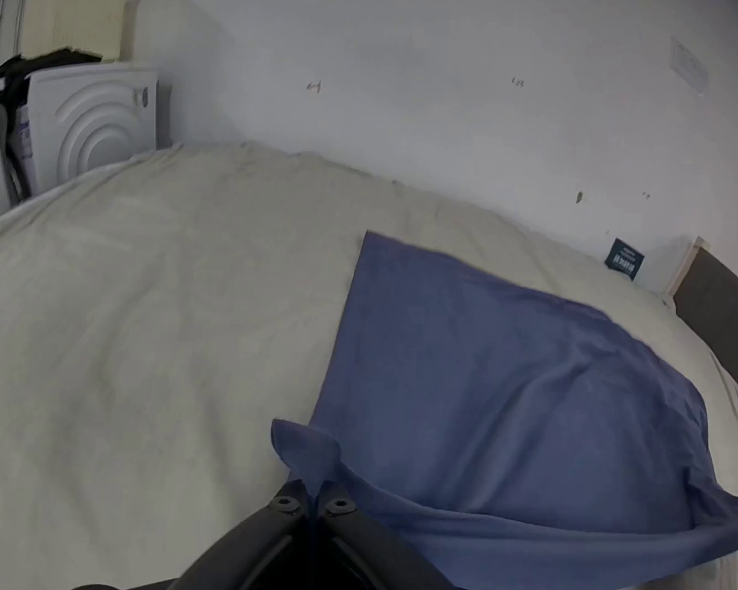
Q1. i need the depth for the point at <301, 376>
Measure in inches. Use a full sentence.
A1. Relative to the camera, the point at <301, 376> sits at a depth of 9.1 inches.

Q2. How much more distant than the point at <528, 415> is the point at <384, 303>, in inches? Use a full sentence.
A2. Taking the point at <528, 415> as the reference, the point at <384, 303> is farther away by 3.4 inches.

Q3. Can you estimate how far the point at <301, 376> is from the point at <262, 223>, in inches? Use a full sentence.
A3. A straight line from the point at <262, 223> to the point at <301, 376> would be 11.4 inches long.

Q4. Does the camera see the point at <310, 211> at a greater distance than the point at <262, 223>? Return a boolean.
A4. true

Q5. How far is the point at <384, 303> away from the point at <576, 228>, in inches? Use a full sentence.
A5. The straight-line distance between the point at <384, 303> and the point at <576, 228> is 42.2 inches.

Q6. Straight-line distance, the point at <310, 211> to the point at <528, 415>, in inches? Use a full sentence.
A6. The distance separating the point at <310, 211> and the point at <528, 415> is roughly 17.4 inches.

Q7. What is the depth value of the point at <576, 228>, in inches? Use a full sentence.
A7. Along the camera's viewing axis, the point at <576, 228> is 40.7 inches out.

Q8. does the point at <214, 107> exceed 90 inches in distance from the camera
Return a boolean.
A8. false

